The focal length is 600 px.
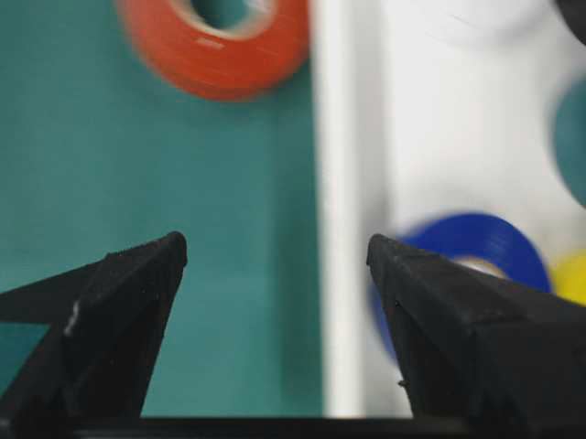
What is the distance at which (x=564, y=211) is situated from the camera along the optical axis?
274mm

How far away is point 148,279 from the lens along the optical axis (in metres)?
0.130

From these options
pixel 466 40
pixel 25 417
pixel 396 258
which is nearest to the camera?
pixel 25 417

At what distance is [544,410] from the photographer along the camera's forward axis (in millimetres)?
74

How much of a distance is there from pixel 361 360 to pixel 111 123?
0.139 meters

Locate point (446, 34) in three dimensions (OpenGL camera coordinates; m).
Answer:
(0.070, 0.088, -0.268)

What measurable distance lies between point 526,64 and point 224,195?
0.155 meters

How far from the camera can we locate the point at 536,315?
0.300ft

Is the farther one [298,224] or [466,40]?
[466,40]

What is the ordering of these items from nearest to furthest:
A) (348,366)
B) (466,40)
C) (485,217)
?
(348,366)
(485,217)
(466,40)

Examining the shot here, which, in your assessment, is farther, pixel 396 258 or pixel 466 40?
pixel 466 40

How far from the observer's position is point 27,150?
0.226 metres

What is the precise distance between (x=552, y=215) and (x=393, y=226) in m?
0.078

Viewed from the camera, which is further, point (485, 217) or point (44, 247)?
point (485, 217)

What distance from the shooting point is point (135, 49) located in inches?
9.37

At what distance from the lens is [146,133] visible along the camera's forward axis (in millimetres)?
236

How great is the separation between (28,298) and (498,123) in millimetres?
228

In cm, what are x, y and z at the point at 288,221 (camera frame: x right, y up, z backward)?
(0.0, 0.3, -24.6)

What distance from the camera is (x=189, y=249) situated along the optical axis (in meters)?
0.236

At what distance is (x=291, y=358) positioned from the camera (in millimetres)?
241

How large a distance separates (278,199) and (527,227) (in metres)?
0.115

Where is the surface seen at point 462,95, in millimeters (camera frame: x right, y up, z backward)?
(78, 60, -268)

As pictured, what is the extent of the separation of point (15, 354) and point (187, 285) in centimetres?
15.5
